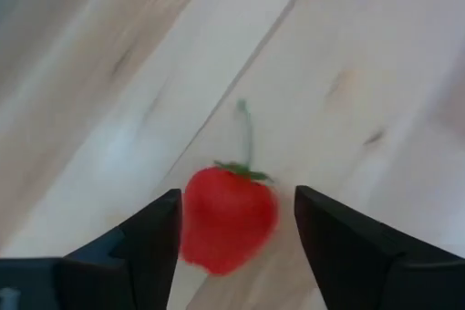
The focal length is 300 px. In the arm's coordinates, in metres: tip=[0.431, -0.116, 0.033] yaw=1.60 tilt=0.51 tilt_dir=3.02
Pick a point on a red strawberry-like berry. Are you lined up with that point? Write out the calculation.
Red strawberry-like berry: pixel (228, 216)
Going straight down, the gripper lands at: (229, 199)
Gap right in the image ≈ -0.001 m
Gap up in the image ≈ -0.007 m
Image right, in the arm's axes = (cos(yaw), sin(yaw)) = (cos(1.60), sin(1.60)) = (-0.029, 1.000)
Image up, in the arm's axes = (-sin(yaw), cos(yaw)) = (-1.000, -0.029)
Move = gap right * image right + gap up * image up = -0.001 * (-0.029, 1.000) + (-0.007) * (-1.000, -0.029) = (0.007, -0.001) m
Target = tip + move = (0.431, -0.116) + (0.007, -0.001) = (0.438, -0.117) m
Length of the move = sqrt(0.007^2 + (-0.001)^2) = 0.007 m
Lined up (within 0.02 m)? 0.007 < 0.02, so yes
